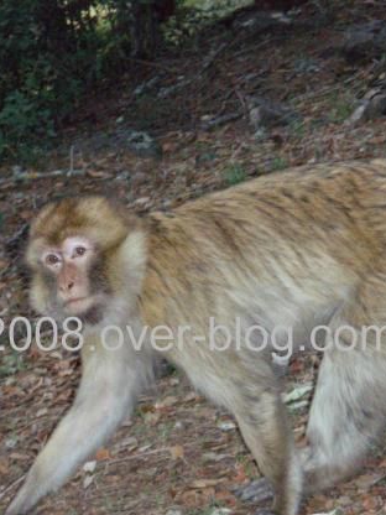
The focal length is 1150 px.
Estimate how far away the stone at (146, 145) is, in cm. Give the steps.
Opposite edges: (128, 143), (159, 143)
Physical size ≈ 24.2 cm
Size in the image = 159 − 128 = 31 px
Distance from the camera = focal length × physical size ÷ size in the image = 1150 × 24.2 ÷ 31 = 897.7 cm
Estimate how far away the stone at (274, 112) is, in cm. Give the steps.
Opposite edges: (248, 116), (296, 114)
Physical size ≈ 35.2 cm
Size in the image = √((296 − 248)² + (116 − 114)²) = 48 px
Distance from the camera = focal length × physical size ÷ size in the image = 1150 × 35.2 ÷ 48 = 843.3 cm
